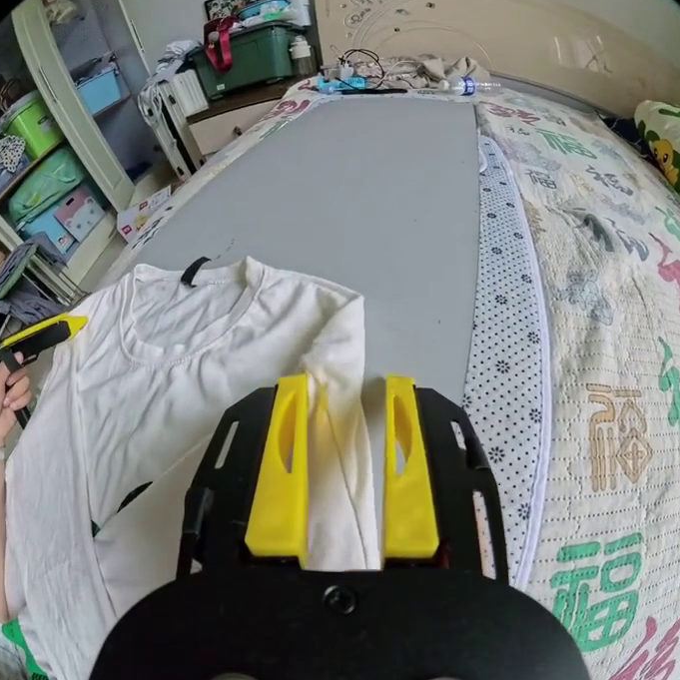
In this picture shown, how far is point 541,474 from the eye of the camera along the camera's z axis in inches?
5.43

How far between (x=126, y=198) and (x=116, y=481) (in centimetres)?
213.1

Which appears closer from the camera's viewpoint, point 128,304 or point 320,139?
point 128,304

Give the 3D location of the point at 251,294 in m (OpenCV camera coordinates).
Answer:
(-0.078, -0.042, 0.242)

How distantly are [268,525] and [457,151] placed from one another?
1.744ft

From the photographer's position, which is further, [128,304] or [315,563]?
[128,304]

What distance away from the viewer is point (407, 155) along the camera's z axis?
1.275 feet

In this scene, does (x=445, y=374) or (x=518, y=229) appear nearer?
(x=445, y=374)

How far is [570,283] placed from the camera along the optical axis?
0.219 m

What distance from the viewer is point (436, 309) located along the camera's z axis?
0.214m

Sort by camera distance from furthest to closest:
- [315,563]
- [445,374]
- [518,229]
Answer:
[518,229], [445,374], [315,563]

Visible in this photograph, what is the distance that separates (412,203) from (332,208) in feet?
0.305

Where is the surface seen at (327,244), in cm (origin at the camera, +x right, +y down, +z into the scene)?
(-1.3, -9.6, 27.7)

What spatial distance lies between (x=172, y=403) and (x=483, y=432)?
0.755 feet

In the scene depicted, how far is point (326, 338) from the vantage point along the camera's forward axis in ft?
0.585

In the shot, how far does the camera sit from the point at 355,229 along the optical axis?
286 mm

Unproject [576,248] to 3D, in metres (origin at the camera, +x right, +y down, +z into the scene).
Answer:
(0.264, -0.116, 0.246)

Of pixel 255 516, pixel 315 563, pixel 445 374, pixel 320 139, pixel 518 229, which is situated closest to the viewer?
pixel 255 516

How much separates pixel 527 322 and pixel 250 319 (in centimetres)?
22.6

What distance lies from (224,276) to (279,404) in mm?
215

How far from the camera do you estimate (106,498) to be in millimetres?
158

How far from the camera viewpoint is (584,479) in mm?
132

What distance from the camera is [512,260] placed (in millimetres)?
236
